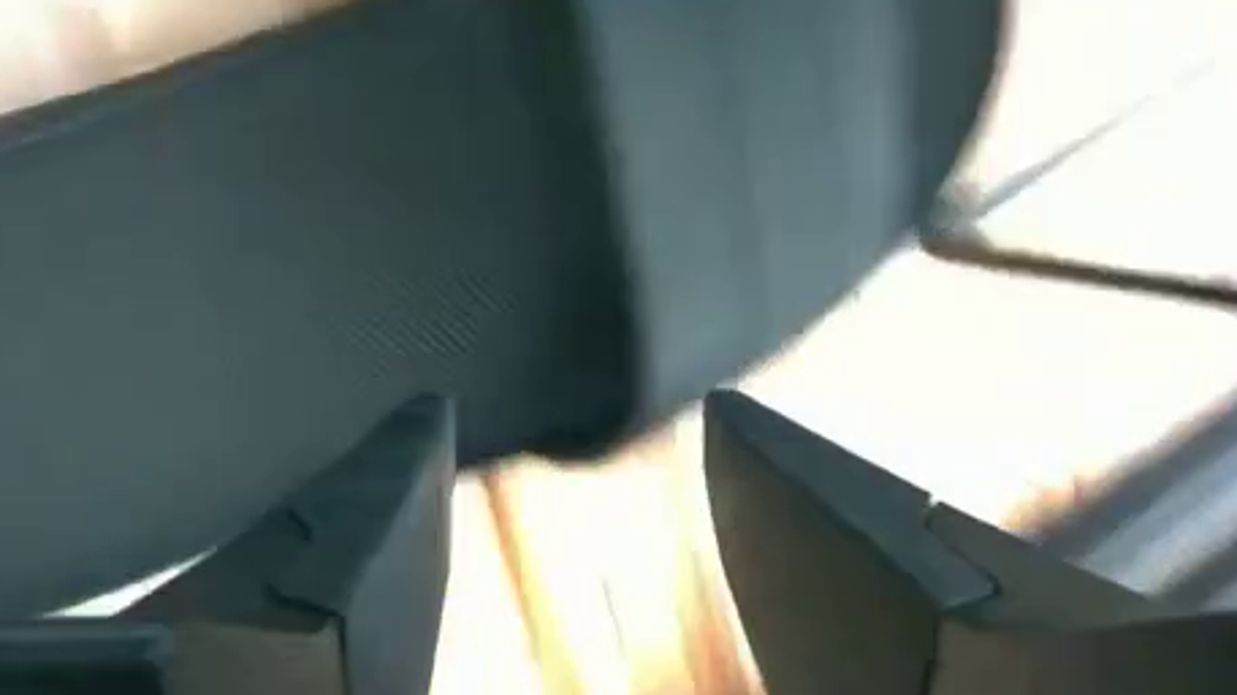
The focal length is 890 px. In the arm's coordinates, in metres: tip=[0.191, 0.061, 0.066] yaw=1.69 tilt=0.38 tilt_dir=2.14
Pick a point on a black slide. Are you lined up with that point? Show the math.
Black slide: at (511, 194)
Where the gripper would land: (453, 312)
Error right in the picture ≈ 0.012 m
Error up in the picture ≈ 0.023 m
Picture right, in the arm's axes = (cos(yaw), sin(yaw)) = (cos(1.69), sin(1.69)) = (-0.119, 0.993)
Picture up, in the arm's axes = (-sin(yaw), cos(yaw)) = (-0.993, -0.119)
Move = error right × picture right + error up × picture up = 0.012 × (-0.119, 0.993) + 0.023 × (-0.993, -0.119) = (-0.024, 0.009) m
Target = tip + move = (0.191, 0.061) + (-0.024, 0.009) = (0.167, 0.070) m
Distance to move = √((-0.024)² + 0.009²) = 0.026 m
Lined up (within 0.02 m)? 0.026 ≥ 0.02, so no
